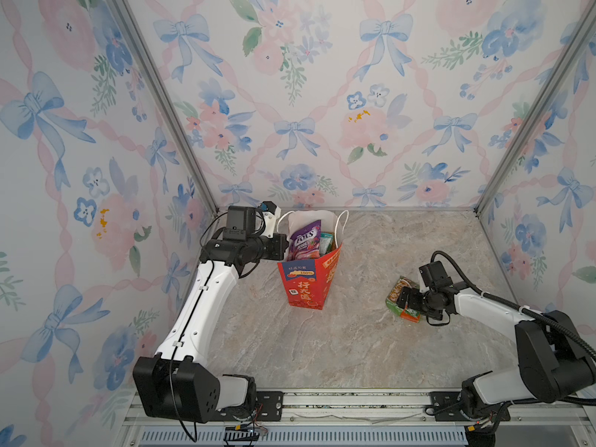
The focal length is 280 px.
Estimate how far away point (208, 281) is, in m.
0.488
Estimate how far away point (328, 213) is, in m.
0.861
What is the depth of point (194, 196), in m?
1.117
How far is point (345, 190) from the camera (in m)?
1.195
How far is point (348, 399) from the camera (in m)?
0.774
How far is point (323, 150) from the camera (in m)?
1.056
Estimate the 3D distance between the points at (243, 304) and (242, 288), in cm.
6.1
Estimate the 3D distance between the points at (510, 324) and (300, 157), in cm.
85.9
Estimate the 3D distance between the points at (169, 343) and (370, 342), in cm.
60.4
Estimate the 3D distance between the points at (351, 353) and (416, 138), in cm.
77.6
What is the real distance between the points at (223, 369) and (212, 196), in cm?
71.9
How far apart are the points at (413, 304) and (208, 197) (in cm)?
92.6
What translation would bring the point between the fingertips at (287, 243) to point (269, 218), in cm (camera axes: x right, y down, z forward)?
-3.3, -6.6, -8.6
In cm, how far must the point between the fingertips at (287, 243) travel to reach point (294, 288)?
14.6
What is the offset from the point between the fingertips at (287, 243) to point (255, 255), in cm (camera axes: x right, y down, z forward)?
-5.0, 2.3, -15.4
